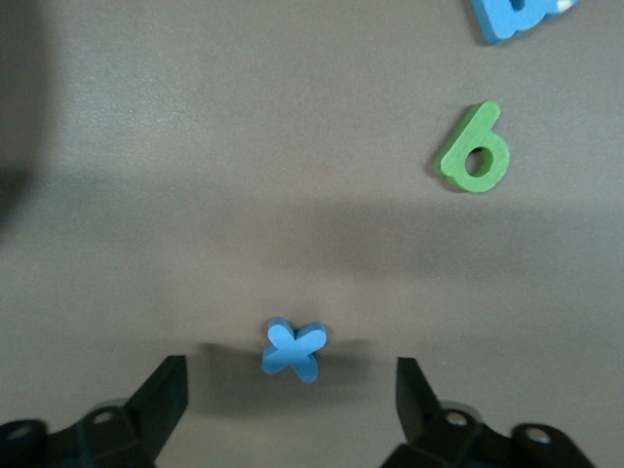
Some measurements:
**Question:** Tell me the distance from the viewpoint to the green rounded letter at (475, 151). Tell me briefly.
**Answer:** Its depth is about 6 in.

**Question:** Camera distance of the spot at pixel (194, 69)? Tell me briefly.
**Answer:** Roughly 6 in from the viewpoint.

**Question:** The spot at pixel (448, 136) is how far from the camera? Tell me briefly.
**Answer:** The spot at pixel (448, 136) sits about 6 in away.

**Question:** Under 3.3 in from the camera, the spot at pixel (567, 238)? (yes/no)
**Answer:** No

